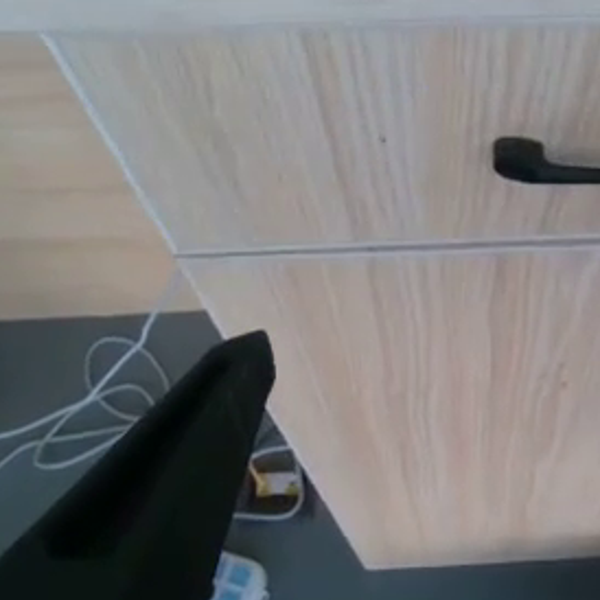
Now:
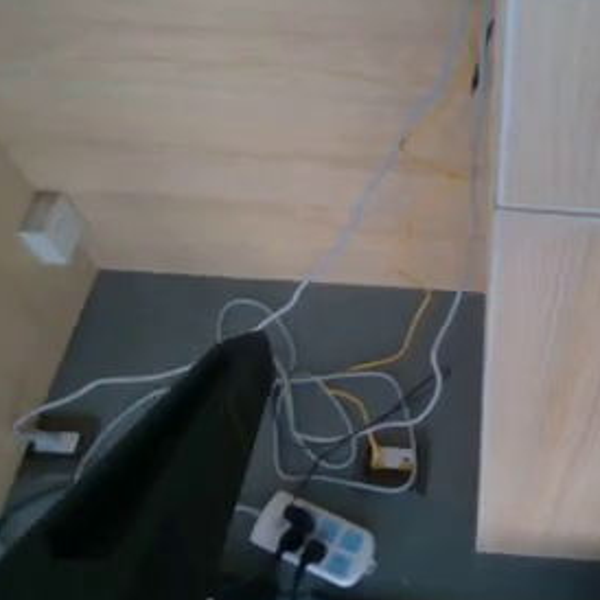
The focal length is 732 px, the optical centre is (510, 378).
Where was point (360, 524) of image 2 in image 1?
[247, 556]
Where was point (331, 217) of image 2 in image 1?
hidden
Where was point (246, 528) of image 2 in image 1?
hidden
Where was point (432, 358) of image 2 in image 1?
hidden
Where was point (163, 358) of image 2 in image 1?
[28, 409]
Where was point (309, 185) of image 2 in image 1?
[147, 215]
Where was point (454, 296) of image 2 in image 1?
hidden
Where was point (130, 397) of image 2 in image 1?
out of view
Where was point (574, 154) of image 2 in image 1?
[223, 195]
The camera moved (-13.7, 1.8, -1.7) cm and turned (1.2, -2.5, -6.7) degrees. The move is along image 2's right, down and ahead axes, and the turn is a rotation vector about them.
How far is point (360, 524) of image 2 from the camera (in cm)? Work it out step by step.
Match in image 1: (247, 556)
Lens distortion: small
Without the rotation = (247, 556) rotated by (-1.2, 2.5, 6.7) degrees = (262, 540)
Shift in x = 262 - 360 = -98 px
Pixels from centre = 262 - 510 = -248 px
Depth = (focal length · move right - pixels from centre · move ahead) / shift = (732 · (-13.7) - (-248) · (-1.7)) / (-98) = (-10028.4 - 421.6) / (-98) = -10450 / (-98) = 106.6 cm
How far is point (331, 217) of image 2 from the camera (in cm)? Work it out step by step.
Match in image 1: hidden, so can't triangulate
Depth by eye ≈ 105.7 cm
